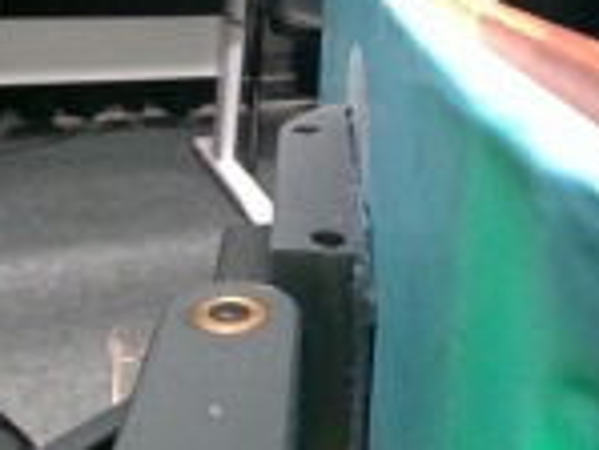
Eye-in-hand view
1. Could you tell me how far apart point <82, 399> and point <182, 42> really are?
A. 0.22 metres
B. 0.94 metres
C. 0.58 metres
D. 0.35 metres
B
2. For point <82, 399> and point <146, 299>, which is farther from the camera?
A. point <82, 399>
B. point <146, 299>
B
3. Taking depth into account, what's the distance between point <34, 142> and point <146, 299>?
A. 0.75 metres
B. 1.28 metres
A
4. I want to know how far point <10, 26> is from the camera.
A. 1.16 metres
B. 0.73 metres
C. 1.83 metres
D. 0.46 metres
C
